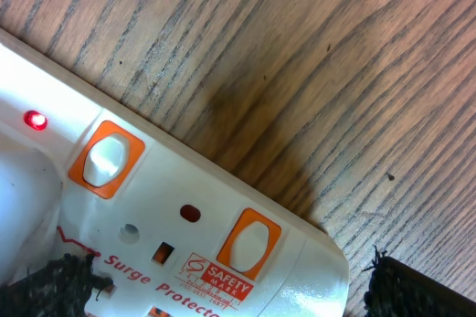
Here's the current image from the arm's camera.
The lateral correction needed for the small red light at x=36, y=120 is to the left.
Along the camera's viewing axis, the orange-framed switch at x=255, y=234 is 102 mm out.
In the gripper's camera frame, the direction toward the small red light at x=36, y=120 is up.
